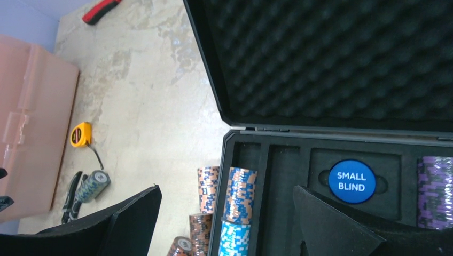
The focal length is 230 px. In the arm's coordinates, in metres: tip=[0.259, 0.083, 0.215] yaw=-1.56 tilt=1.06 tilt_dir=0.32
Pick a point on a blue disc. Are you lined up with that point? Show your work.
Blue disc: pixel (351, 176)
Spot straight below the gripper: (299, 188)
Gap right in the image: about 0.068 m
Gap up in the image: about 0.012 m
Image right, in the arm's axes = (cos(yaw), sin(yaw)) = (cos(-1.56), sin(-1.56)) = (0.011, -1.000)
Image up, in the arm's axes = (-sin(yaw), cos(yaw)) = (1.000, 0.011)
Move = gap right * image right + gap up * image up = 0.068 * (0.011, -1.000) + 0.012 * (1.000, 0.011) = (0.013, -0.068) m
New position = tip + move = (0.259, 0.083) + (0.013, -0.068) = (0.272, 0.015) m
Distance to move = sqrt(0.013^2 + (-0.068)^2) = 0.069 m
Lined up (within 0.02 m)? 0.069 >= 0.02, so no
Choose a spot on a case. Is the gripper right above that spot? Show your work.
Case: pixel (329, 69)
Spot straight below the gripper: (299, 188)
Gap right in the image: about 0.061 m
Gap up in the image: about 0.123 m
Image right, in the arm's axes = (cos(yaw), sin(yaw)) = (cos(-1.56), sin(-1.56)) = (0.011, -1.000)
Image up, in the arm's axes = (-sin(yaw), cos(yaw)) = (1.000, 0.011)
Move = gap right * image right + gap up * image up = 0.061 * (0.011, -1.000) + 0.123 * (1.000, 0.011) = (0.124, -0.060) m
New position = tip + move = (0.259, 0.083) + (0.124, -0.060) = (0.383, 0.023) m
Distance to move = sqrt(0.124^2 + (-0.060)^2) = 0.138 m
Lined up (within 0.02 m)? 0.138 >= 0.02, so no
